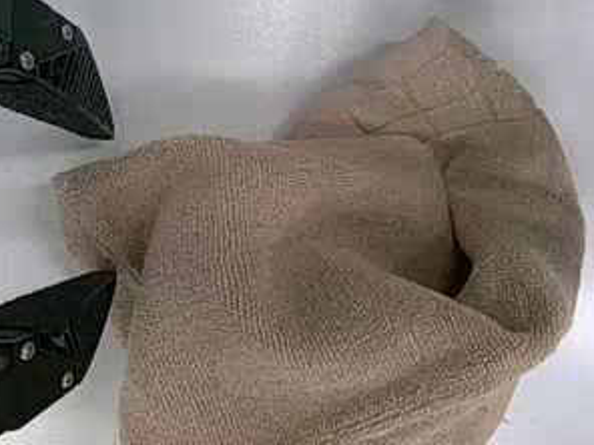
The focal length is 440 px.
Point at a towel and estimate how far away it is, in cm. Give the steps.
Position in the image: (346, 259)
Edges: (114, 327), (576, 199)
Span in pixels = √((576 - 114)² + (327 - 199)²) = 479 px
Actual span ≈ 24.5 cm
Distance from the camera = focal length · actual span / span in pixels = 440 · 24.5 / 479 = 22.5 cm
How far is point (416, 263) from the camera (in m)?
0.235
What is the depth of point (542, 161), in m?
0.229
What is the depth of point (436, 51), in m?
0.215
